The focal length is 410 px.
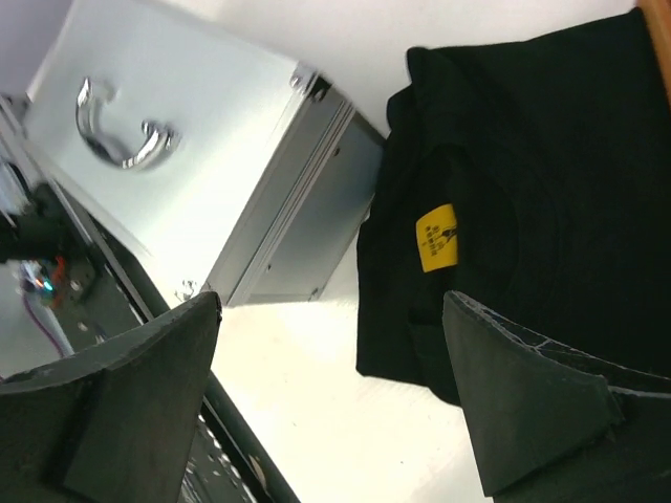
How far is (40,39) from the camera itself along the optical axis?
0.65 metres

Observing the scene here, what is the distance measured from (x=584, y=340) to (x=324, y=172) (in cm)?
20.5

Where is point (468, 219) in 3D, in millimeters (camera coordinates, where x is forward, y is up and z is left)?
(294, 24, -96)

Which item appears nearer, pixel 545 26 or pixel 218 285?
pixel 218 285

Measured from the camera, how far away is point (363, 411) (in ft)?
1.18

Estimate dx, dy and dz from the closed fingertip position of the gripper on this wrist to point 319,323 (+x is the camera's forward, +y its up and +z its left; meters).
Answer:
(0.235, -0.049, 0.013)

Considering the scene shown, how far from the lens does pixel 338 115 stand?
0.850ft

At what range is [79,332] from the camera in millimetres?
525

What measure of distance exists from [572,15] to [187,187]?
31.6 centimetres

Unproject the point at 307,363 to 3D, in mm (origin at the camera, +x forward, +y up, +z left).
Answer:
(386, -104, 26)

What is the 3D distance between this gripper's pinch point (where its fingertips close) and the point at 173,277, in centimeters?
14.2

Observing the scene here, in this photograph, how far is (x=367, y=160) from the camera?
327 millimetres

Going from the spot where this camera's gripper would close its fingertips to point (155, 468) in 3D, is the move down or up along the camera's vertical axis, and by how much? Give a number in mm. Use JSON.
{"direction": "down", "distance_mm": 34}

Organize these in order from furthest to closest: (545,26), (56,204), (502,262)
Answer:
(56,204), (545,26), (502,262)

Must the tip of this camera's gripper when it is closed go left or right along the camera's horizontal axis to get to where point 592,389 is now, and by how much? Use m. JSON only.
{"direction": "right", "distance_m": 0.043}

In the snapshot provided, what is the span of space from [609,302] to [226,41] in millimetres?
294

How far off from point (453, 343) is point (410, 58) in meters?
0.27

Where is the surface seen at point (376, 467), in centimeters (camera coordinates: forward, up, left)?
(34.9, -18.5, -3.6)

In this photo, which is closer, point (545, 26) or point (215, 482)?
point (545, 26)

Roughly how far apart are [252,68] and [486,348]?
20.8cm

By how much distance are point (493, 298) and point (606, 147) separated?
12.7 cm

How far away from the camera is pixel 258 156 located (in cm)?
23.3

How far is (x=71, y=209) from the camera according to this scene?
560 millimetres

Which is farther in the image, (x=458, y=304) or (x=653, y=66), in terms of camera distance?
(x=653, y=66)

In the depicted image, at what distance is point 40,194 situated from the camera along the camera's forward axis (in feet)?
1.92

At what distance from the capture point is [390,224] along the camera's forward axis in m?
0.34

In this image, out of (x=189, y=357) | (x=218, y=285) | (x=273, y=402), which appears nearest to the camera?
(x=189, y=357)
